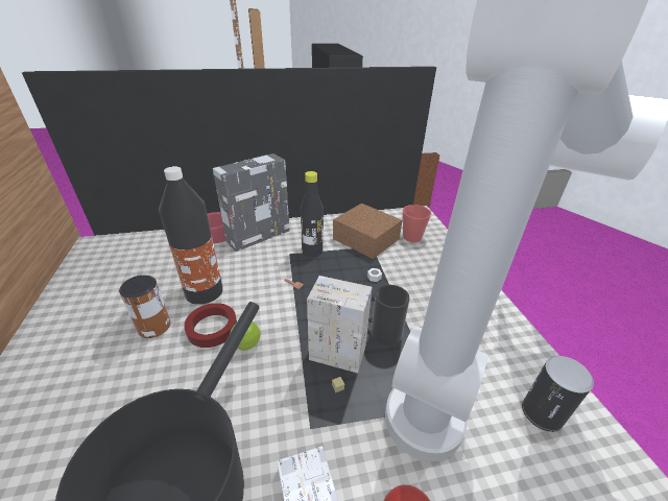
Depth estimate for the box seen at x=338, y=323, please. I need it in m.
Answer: 0.612
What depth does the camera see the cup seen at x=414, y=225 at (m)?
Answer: 1.001
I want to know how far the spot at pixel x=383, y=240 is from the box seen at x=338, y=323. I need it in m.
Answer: 0.413
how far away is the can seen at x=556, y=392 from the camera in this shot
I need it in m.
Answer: 0.539
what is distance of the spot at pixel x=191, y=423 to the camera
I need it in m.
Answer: 0.561
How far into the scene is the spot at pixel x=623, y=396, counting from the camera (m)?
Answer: 1.554
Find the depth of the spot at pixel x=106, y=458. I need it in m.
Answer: 0.492
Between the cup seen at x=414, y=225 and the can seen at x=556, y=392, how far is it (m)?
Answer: 0.555
